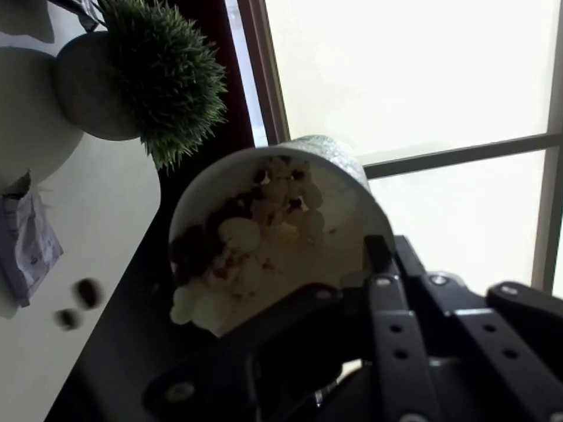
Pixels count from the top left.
how far between the purple packet at (24, 240) and the potted plant at (160, 82) 0.5 ft
Could you work out the distance between the table at (101, 211) and the spot at (267, 74)? 3.0 ft
camera to the purple packet at (24, 240) distance pls 0.9 ft
Measure how much further back the spot at (413, 74) is relative to the potted plant at (160, 82). 3.1 ft
